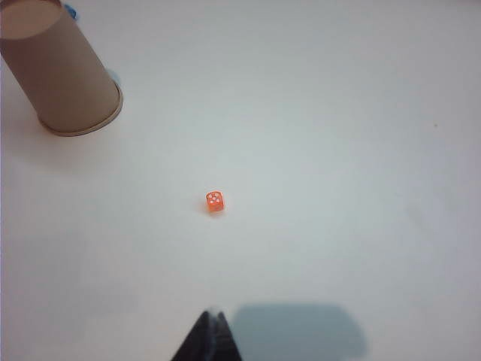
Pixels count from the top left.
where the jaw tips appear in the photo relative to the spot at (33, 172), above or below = below
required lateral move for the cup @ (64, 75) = left
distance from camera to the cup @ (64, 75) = 0.26 m
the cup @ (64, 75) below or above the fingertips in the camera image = above
